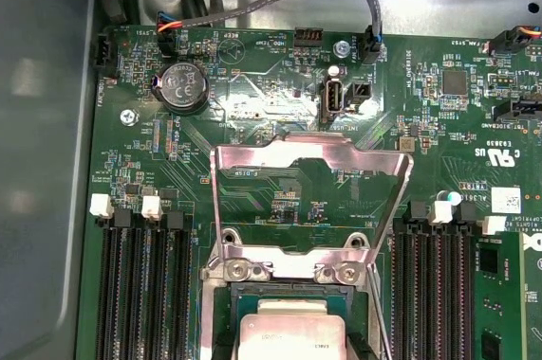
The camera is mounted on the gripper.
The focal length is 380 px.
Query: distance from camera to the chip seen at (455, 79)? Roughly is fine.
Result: ~17 cm
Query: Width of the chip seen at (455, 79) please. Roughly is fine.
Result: ~1 cm
